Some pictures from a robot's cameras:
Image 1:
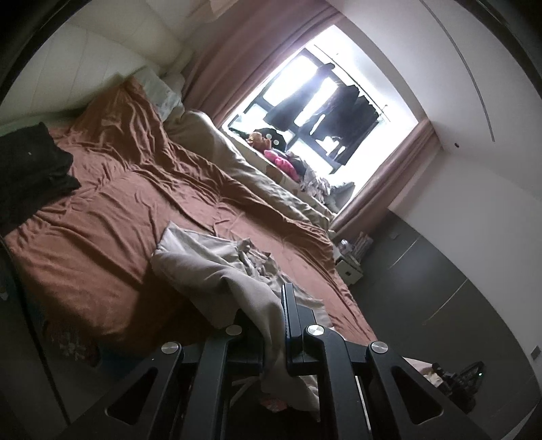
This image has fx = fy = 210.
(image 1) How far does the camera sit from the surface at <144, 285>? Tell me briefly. 35 cm, roughly.
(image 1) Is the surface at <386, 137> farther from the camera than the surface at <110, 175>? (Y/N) Y
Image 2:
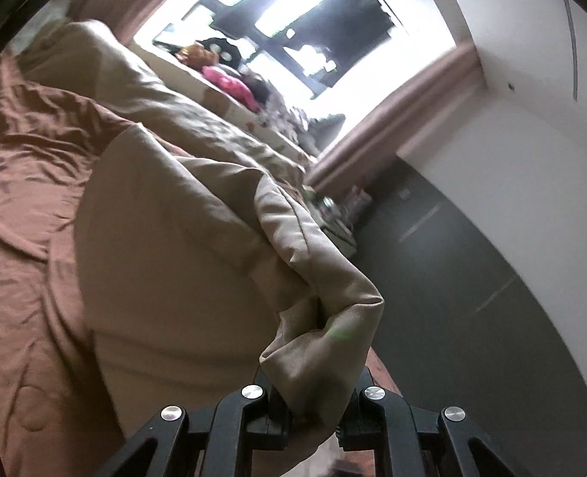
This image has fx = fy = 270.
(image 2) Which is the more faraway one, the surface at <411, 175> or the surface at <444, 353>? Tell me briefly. The surface at <411, 175> sits farther back.
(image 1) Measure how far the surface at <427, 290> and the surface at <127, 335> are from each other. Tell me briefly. I'd say 202 cm.
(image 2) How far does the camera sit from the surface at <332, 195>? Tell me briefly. Roughly 190 cm.
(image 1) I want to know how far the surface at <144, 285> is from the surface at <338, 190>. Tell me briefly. Roughly 244 cm in a straight line.
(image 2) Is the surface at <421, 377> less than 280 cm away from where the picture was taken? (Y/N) Y
